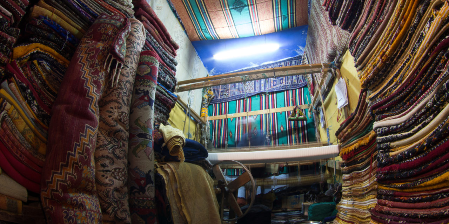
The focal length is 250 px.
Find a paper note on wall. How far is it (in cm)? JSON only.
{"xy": [341, 93], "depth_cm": 258.4}
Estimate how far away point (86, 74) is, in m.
1.192
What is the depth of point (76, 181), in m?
1.063
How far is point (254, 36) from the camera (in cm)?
393.6
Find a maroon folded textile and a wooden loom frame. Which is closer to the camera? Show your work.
Maroon folded textile: pixel (155, 35), depth ≈ 198.2 cm
Wooden loom frame: pixel (253, 76), depth ≈ 328.8 cm
Compare the depths: 198.2 < 328.8
Closer to the camera: maroon folded textile
